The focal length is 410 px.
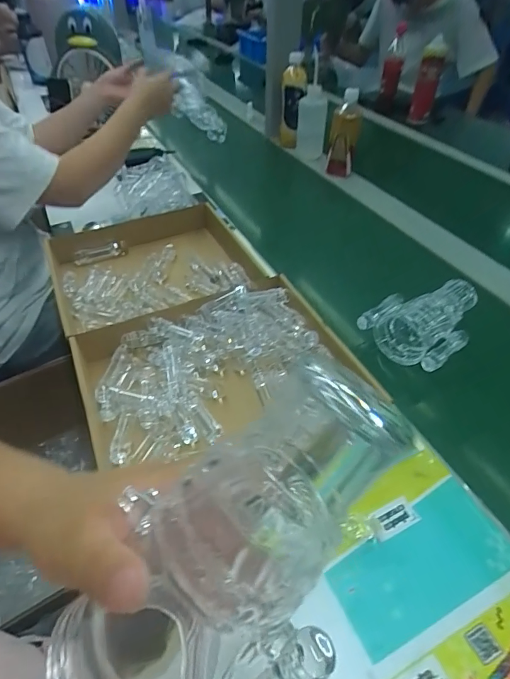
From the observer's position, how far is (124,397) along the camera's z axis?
0.490m

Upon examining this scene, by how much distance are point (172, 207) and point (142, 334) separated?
0.355 meters

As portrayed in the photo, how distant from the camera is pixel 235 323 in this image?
0.566m

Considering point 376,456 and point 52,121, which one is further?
point 52,121

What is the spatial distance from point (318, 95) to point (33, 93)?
1073 millimetres

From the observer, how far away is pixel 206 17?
2265 mm

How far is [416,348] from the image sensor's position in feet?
1.886

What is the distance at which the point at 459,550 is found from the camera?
40.6 centimetres

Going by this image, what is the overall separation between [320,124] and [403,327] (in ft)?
2.312

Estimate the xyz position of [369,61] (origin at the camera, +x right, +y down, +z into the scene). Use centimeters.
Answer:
(52.6, -127.9, 189.4)

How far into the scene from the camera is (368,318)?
590mm

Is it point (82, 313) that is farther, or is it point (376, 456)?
point (82, 313)

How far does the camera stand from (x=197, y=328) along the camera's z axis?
573 millimetres

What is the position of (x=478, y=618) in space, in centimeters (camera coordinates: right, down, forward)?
(19.7, 24.6, 36.2)

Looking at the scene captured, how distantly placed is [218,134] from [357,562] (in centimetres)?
112.6

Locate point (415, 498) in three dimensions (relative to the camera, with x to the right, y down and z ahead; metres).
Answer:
(0.172, 0.170, 0.439)

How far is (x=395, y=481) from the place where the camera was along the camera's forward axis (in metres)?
0.446

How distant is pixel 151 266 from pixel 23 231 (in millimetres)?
365

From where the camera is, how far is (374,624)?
0.364 metres

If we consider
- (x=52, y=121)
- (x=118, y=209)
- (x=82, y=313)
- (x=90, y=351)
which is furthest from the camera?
(x=52, y=121)

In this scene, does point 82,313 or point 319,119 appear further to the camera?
point 319,119

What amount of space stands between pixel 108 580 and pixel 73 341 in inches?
17.34

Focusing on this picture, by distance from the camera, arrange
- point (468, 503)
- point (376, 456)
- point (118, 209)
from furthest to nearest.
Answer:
point (118, 209) → point (468, 503) → point (376, 456)
